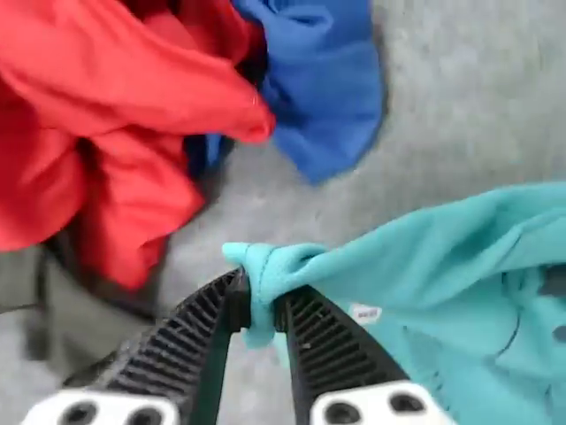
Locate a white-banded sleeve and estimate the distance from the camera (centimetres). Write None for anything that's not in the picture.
None
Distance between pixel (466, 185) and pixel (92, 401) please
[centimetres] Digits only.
20.7
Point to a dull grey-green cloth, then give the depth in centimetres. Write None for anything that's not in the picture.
(35, 292), 24.2 cm
